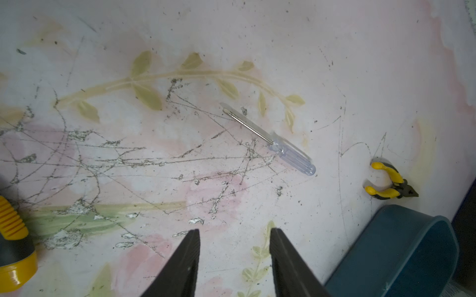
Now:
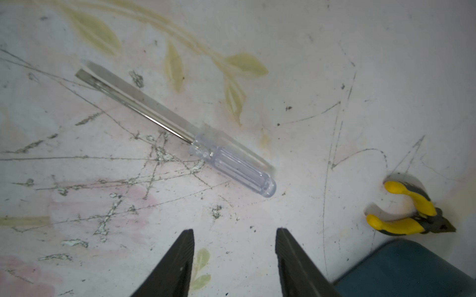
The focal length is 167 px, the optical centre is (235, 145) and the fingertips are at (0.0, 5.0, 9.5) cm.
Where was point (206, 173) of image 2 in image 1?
[275, 164]
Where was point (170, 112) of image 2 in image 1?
[258, 127]
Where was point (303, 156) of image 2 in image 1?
[325, 149]
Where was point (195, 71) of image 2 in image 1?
[271, 104]
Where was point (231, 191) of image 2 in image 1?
[287, 175]
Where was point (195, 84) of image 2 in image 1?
[271, 111]
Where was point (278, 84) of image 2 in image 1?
[310, 109]
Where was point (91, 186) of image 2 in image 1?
[213, 177]
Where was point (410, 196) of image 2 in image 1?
[387, 171]
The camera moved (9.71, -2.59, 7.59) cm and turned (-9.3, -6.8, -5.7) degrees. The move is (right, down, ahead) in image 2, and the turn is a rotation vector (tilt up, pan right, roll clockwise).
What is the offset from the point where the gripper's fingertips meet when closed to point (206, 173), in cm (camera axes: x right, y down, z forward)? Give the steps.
Same point in image 1: (275, 164)
Lens distortion: small
Corrected for the turn = (275, 164) rotated by (9.3, 6.8, 5.7) degrees = (295, 142)
Shift in x = 295 - 206 = 89 px
Pixels from centre = 295 - 235 = 60 px
Depth = (focal length * move right - pixels from centre * move ahead) / shift = (167 * 9.71 - 60 * 7.59) / 89 = (1621.57 - 455.4) / 89 = 1166.17 / 89 = 13.1 cm
Right of the camera = (x - centre x) * depth / focal length = (206 - 235) * 13.1 / 167 = -2.3 cm
Down from the camera = (y - centre y) * depth / focal length = (173 - 145) * 13.1 / 167 = 2.2 cm
From the fingertips = (right, down, depth) - fingertips = (-2.3, 2.2, 13.1) - (0.0, 5.0, 9.5) = (-2.3, -2.8, 3.6) cm
Between the fingers? no
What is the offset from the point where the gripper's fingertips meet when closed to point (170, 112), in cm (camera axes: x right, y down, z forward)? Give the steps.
Same point in image 1: (258, 127)
Lens distortion: small
Corrected for the turn = (258, 127) rotated by (9.3, 6.8, 5.7) degrees = (283, 102)
Shift in x = 283 - 170 = 113 px
Pixels from centre = 283 - 235 = 48 px
Depth = (focal length * move right - pixels from centre * move ahead) / shift = (167 * 9.71 - 48 * 7.59) / 113 = (1621.57 - 364.32) / 113 = 1257.25 / 113 = 11.1 cm
Right of the camera = (x - centre x) * depth / focal length = (170 - 235) * 11.1 / 167 = -4.3 cm
Down from the camera = (y - centre y) * depth / focal length = (112 - 145) * 11.1 / 167 = -2.2 cm
From the fingertips = (right, down, depth) - fingertips = (-4.3, -2.2, 11.1) - (0.0, 5.0, 9.5) = (-4.3, -7.2, 1.6) cm
Between the fingers? no
